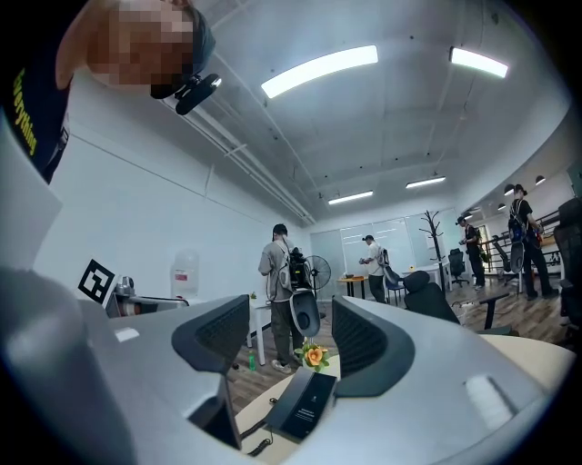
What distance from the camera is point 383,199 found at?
4002mm

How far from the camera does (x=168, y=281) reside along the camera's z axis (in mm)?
1129

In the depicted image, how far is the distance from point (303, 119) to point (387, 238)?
3.946 m

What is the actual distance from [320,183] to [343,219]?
4.723ft

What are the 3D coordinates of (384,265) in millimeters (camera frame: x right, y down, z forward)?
(2019, 762, 2585)

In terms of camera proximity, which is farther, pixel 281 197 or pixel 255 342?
pixel 281 197

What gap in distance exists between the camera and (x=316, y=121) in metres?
2.210

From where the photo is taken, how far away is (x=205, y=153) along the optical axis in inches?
70.77

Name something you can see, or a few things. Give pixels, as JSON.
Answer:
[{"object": "telephone", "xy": [305, 403]}]

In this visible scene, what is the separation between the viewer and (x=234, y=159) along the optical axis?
6.136 feet

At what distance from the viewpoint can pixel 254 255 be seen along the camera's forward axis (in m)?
2.473

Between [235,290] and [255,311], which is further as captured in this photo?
[235,290]

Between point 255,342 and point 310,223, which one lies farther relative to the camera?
point 310,223

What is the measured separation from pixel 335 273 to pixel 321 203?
253.0 centimetres

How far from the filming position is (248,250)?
237.2cm

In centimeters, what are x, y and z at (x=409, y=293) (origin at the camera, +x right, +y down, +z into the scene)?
(84.5, 45.1, 74.3)

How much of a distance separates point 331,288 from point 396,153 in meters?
4.384

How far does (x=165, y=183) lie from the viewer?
4.096 ft
